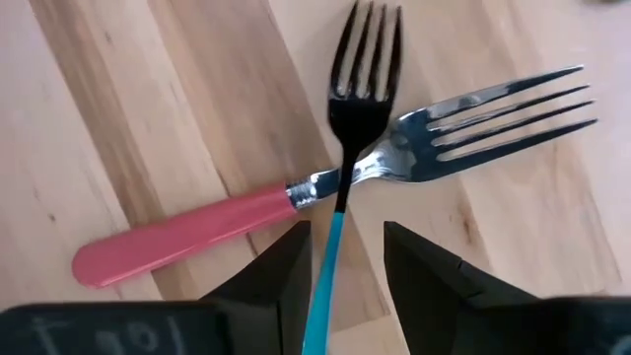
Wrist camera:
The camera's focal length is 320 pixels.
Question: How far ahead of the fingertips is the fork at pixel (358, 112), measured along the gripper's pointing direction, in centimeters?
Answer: About 2.3 cm, forward only.

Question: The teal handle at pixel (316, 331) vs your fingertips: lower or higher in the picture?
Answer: The teal handle at pixel (316, 331) is lower in the picture.

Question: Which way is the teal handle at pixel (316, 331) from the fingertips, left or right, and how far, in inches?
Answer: 0.5 in to the left, approximately.

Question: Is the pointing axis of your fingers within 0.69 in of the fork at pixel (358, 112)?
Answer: no

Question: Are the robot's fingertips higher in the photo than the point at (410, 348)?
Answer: Yes.

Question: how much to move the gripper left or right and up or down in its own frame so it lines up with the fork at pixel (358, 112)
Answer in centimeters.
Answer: Move the gripper 0.3 cm to the right and 3.7 cm up.

